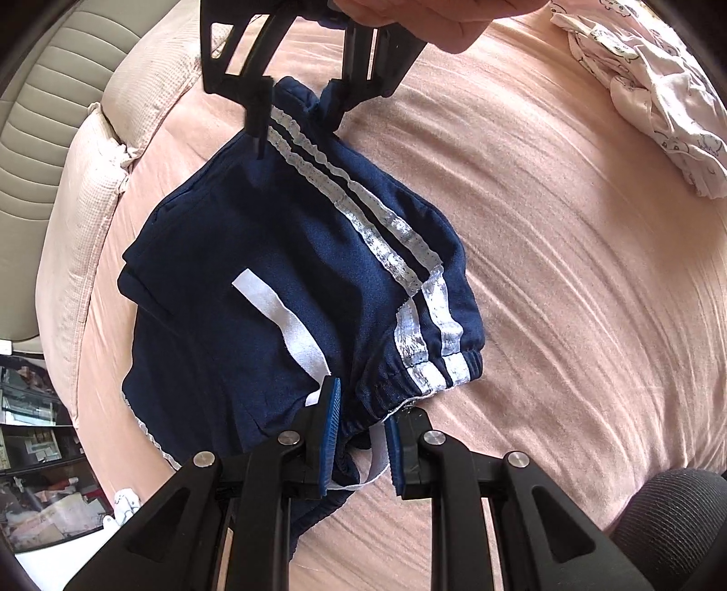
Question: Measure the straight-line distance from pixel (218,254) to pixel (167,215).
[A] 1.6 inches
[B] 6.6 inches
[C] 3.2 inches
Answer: [C]

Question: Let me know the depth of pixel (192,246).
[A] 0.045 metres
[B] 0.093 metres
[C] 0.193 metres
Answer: [C]

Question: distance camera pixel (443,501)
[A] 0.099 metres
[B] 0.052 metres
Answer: [B]

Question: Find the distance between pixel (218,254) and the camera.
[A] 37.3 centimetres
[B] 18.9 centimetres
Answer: [B]

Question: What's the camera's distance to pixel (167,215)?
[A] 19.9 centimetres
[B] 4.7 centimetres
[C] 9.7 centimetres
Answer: [A]

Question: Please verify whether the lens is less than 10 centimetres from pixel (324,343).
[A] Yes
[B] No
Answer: [B]

